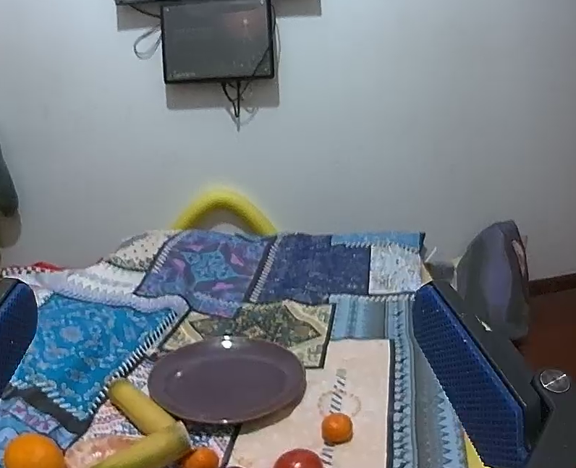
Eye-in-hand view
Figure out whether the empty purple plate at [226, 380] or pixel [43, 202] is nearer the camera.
empty purple plate at [226, 380]
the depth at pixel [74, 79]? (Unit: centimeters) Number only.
150.4
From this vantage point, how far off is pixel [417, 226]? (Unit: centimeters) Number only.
171.0
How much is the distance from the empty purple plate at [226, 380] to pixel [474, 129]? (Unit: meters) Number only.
1.431
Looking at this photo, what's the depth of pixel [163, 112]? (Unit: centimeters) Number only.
155.8
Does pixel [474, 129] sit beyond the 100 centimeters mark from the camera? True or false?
True.
